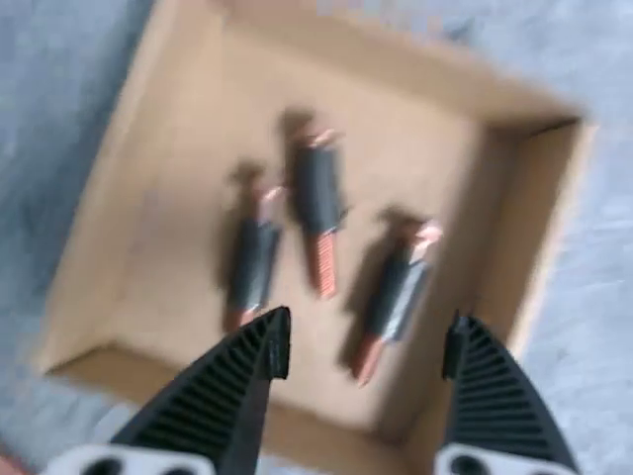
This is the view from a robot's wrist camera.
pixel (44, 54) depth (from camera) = 191 millimetres
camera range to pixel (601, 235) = 217 millimetres
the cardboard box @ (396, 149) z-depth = 203 millimetres
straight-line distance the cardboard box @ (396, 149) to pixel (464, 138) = 33 millimetres
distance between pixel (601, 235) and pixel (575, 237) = 15 millimetres
